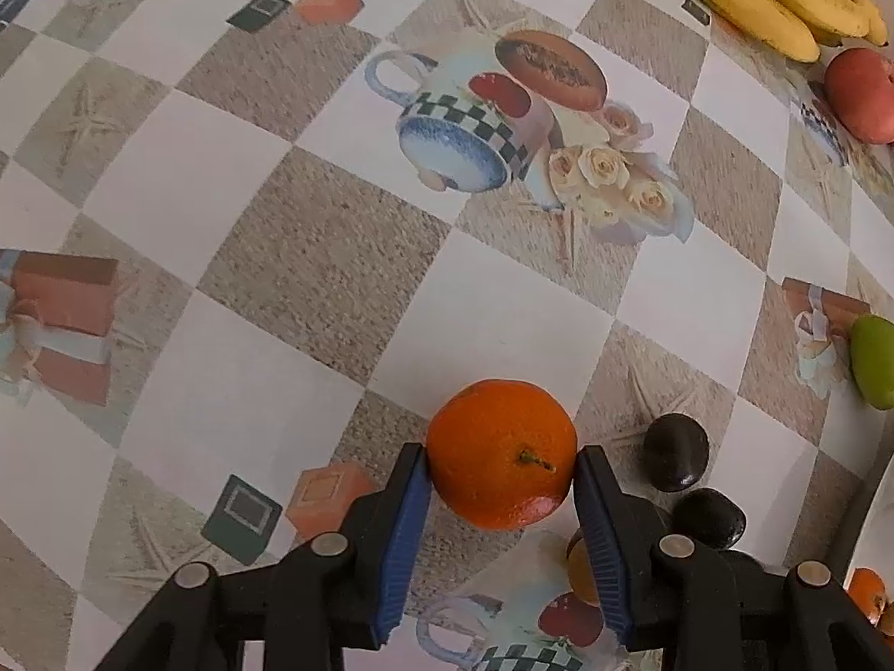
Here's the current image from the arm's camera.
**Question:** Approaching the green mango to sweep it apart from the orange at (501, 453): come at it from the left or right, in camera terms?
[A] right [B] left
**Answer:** B

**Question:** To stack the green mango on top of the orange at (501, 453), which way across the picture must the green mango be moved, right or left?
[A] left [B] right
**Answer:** A

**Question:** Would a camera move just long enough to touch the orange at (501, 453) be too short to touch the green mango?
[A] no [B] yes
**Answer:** B

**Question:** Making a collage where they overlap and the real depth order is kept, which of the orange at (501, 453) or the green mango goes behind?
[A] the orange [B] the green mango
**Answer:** B

